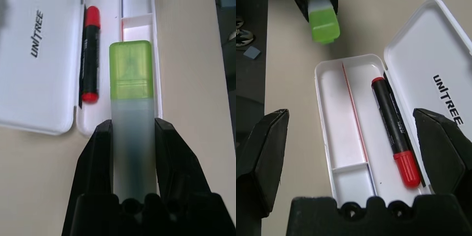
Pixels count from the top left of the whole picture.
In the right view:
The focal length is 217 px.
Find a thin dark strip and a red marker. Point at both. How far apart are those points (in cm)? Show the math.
Thin dark strip: at (415, 161), depth ~ 20.3 cm
Red marker: at (396, 131), depth ~ 21.6 cm
Offset in the image plane ~ 3.0 cm
Depth offset = 21.6 - 20.3 = 1.3 cm
Total distance = sqrt(offset in the image plane**2 + depth offset**2) = sqrt(3.0**2 + 1.3**2) = 3.3 cm
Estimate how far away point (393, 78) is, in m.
0.253
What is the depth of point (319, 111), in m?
0.254
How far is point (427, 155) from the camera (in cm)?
10.3
